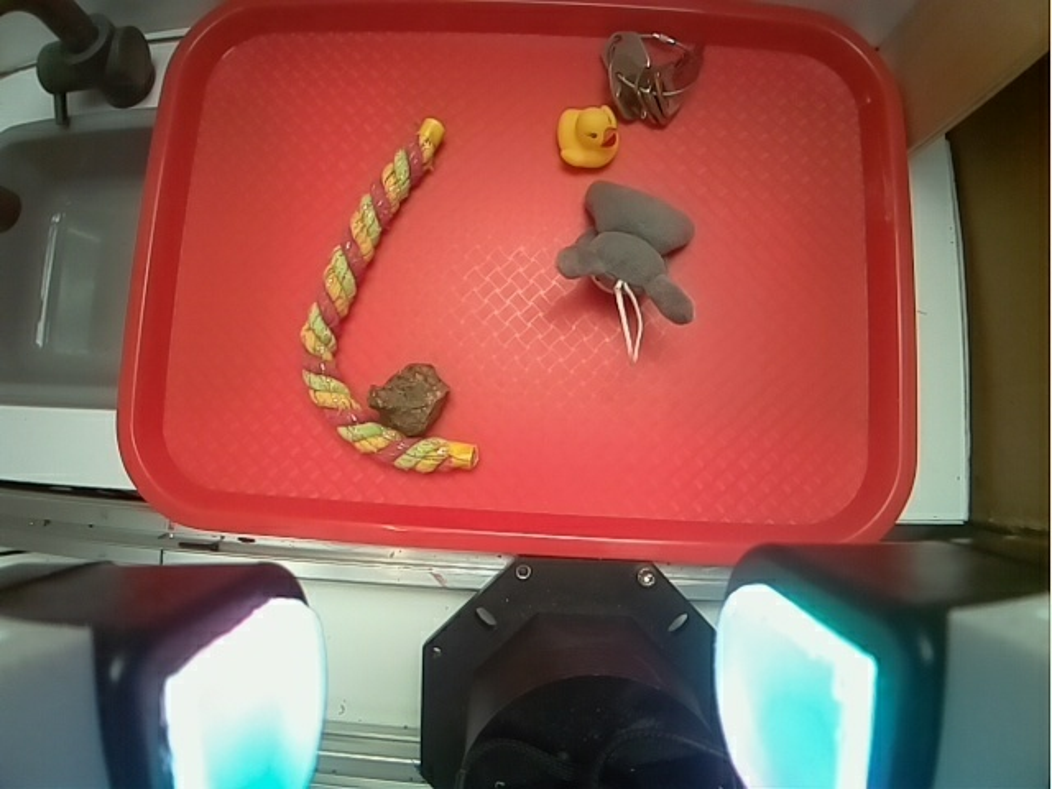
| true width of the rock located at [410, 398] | 36 mm |
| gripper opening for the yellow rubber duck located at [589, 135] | 33 mm |
